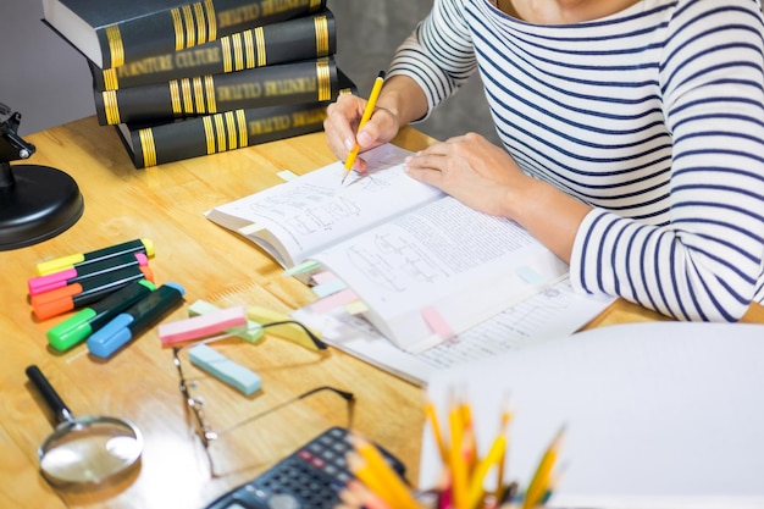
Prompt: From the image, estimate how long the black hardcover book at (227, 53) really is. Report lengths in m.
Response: approx. 0.26 m

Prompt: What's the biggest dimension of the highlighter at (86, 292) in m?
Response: approx. 0.11 m

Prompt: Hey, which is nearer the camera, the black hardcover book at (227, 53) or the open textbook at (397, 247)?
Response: the open textbook

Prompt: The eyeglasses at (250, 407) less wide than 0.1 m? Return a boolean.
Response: false

